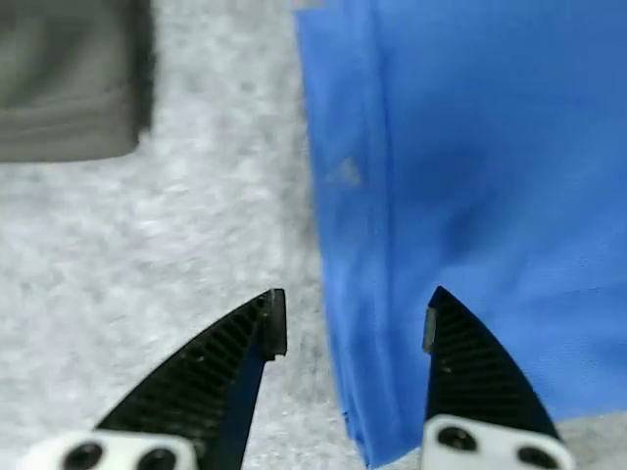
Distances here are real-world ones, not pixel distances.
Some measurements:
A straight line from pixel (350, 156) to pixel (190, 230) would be 5.3 cm long.
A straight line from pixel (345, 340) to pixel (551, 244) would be 7.0 cm long.
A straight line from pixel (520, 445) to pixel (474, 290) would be 7.3 cm long.
